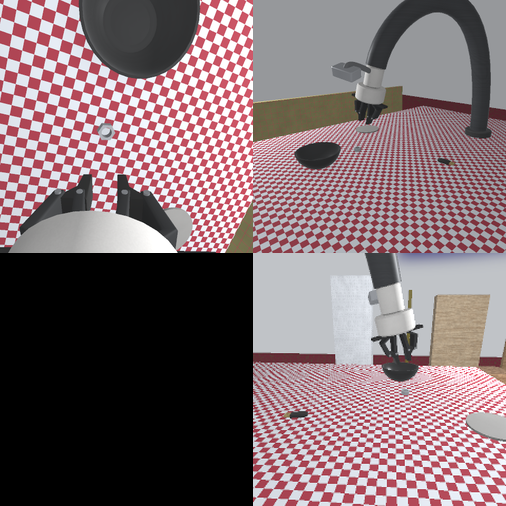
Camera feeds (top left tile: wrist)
finger alignment to the bowl: 0.035 m to the right, 0.132 m up
the nut vertical offset from gripper line, gripper frame: 0.012 m up
fingertip plane to the bowl: 0.104 m
forward gap from the fingertips along the tool axis to the nut: 0.090 m
